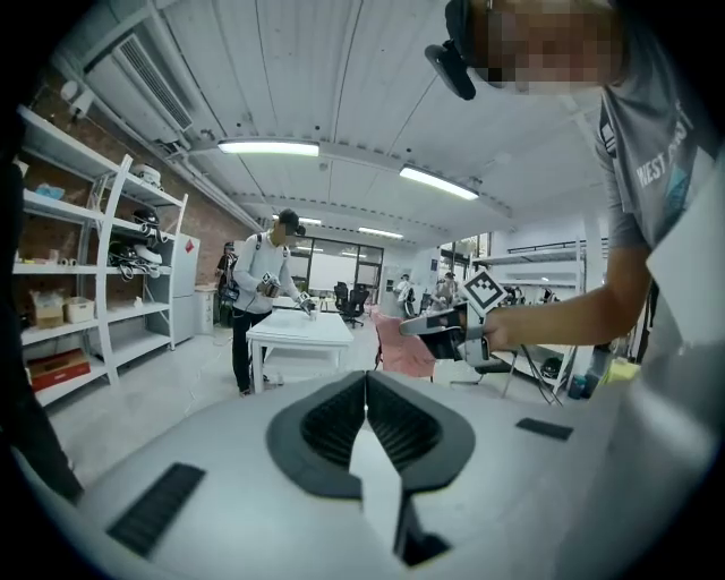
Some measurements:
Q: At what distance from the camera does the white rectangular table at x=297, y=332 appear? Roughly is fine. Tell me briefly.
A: Estimated at 3 feet.
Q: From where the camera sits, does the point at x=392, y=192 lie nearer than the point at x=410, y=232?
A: yep
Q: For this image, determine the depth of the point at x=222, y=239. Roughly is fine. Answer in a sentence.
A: Its depth is about 11 feet.
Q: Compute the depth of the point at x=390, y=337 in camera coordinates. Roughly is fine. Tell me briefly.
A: 5 feet or so.
